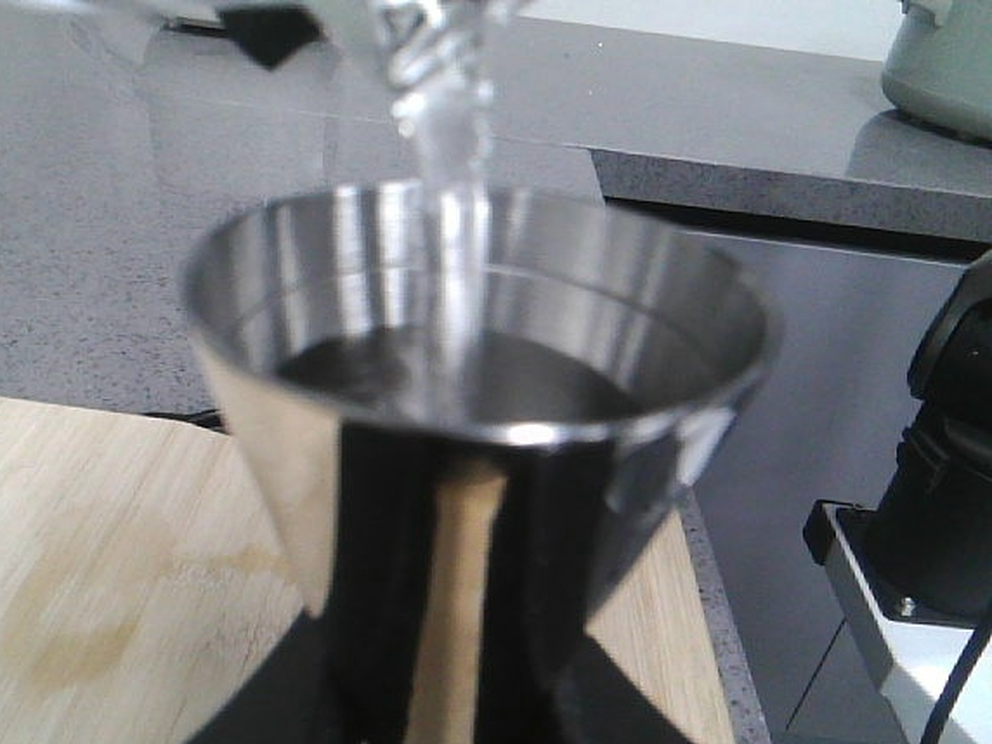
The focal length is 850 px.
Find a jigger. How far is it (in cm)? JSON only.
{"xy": [455, 538], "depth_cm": 5.6}
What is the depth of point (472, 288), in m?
0.09
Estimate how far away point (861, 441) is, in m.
0.86
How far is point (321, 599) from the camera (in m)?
0.07
